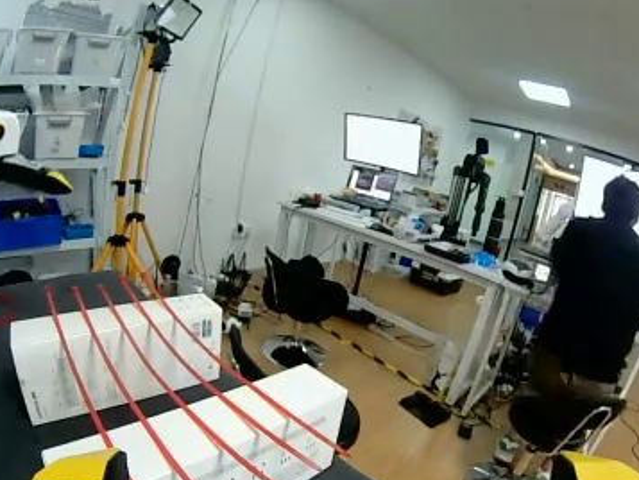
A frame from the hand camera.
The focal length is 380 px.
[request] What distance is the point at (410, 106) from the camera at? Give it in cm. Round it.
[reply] 444 centimeters.
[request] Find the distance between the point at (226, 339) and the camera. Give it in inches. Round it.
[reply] 83 inches.
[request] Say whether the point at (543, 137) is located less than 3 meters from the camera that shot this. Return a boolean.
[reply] False
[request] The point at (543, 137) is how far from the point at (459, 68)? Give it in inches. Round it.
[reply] 73 inches.
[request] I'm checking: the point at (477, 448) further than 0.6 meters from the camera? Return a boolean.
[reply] True
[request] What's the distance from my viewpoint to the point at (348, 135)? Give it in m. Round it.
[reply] 2.68 meters.
